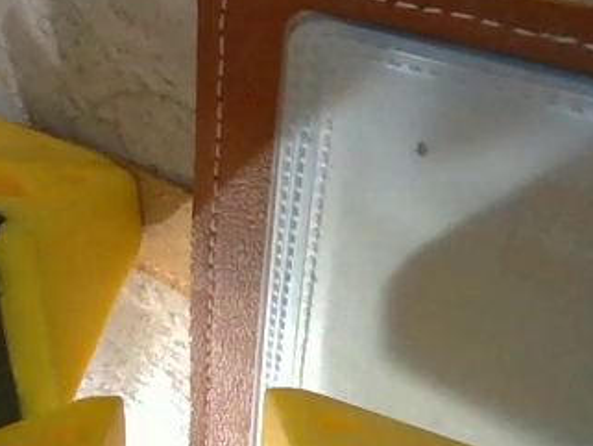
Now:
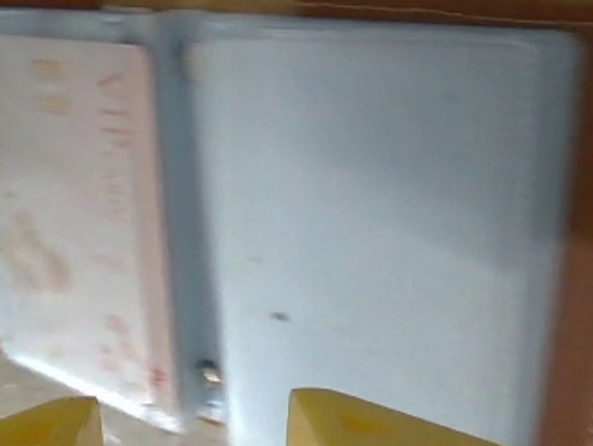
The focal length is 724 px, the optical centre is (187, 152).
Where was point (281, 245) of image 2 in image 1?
out of view
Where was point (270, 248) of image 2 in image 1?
out of view
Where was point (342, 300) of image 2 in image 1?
out of view
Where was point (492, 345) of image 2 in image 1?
out of view
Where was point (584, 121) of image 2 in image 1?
out of view
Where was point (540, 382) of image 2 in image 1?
out of view
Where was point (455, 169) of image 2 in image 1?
out of view
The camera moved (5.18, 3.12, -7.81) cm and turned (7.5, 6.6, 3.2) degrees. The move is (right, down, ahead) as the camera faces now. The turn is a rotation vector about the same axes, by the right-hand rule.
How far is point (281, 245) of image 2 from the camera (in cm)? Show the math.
Same point in image 1: out of view, so can't triangulate
Estimated depth ~ 13.1 cm
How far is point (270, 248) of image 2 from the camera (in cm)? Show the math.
Same point in image 1: out of view, so can't triangulate
Estimated depth ~ 13.2 cm
